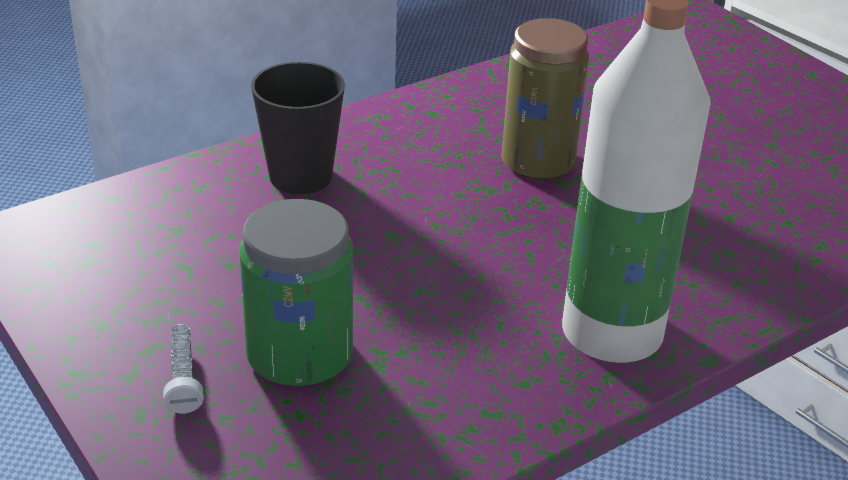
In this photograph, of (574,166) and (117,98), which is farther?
(117,98)

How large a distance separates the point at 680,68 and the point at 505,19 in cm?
276.2

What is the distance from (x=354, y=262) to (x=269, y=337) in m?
0.184

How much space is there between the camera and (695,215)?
1.220m

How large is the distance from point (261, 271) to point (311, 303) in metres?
0.045

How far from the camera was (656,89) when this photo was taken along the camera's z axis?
0.901m

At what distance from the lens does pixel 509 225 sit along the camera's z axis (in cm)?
119.5

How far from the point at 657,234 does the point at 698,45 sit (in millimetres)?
605

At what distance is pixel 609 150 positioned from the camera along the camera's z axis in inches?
36.77

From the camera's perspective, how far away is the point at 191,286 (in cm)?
110.5

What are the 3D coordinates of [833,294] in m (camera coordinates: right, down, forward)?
(0.371, 0.049, 1.128)

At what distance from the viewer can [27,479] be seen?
215.3cm

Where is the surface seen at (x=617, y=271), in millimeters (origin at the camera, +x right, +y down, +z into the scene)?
(154, 25, 989)

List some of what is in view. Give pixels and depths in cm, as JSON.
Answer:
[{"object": "jar", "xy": [545, 98], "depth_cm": 119.7}]

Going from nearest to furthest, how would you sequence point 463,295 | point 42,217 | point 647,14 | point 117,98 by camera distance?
point 647,14 → point 463,295 → point 42,217 → point 117,98

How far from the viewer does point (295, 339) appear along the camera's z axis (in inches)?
38.21

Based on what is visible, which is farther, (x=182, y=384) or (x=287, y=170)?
(x=287, y=170)

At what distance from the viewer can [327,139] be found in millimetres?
1193
